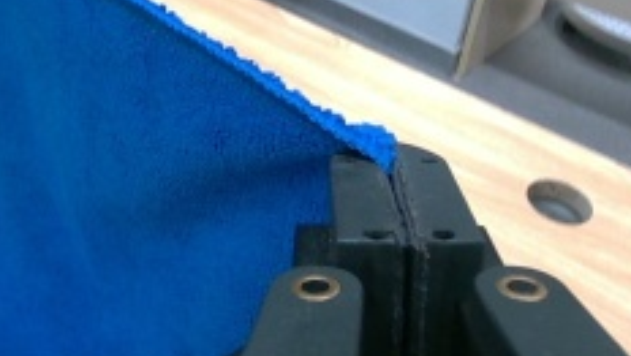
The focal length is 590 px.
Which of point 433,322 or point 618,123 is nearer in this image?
point 433,322

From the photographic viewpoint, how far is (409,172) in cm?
9.9

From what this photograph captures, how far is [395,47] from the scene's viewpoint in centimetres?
178.1

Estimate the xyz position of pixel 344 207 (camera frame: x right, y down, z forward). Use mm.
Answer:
(4, 4, 86)

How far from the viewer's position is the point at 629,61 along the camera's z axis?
1.876m

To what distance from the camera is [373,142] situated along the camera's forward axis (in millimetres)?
117

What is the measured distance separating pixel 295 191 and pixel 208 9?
0.538 meters

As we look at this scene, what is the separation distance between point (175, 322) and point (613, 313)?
28.9 centimetres

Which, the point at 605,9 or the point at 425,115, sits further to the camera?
the point at 605,9

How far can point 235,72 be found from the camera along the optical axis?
0.143 metres

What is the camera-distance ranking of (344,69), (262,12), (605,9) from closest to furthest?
(344,69)
(262,12)
(605,9)

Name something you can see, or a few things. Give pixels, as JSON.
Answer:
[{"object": "cloth", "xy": [93, 197]}]

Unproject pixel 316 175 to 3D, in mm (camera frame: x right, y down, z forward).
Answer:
(0, -1, 133)

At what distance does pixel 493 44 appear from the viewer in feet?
5.876

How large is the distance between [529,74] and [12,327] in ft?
5.592

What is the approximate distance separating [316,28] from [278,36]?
4.6 centimetres

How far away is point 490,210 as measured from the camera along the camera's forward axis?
43.1 cm

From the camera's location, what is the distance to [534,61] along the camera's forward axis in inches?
71.81
